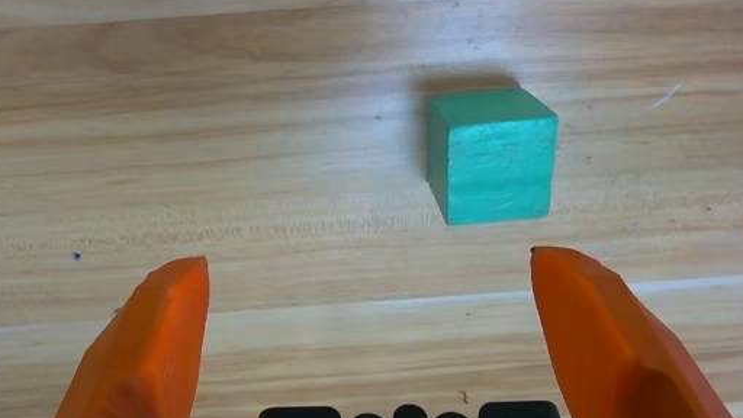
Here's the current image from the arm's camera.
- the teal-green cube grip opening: 4.9cm.
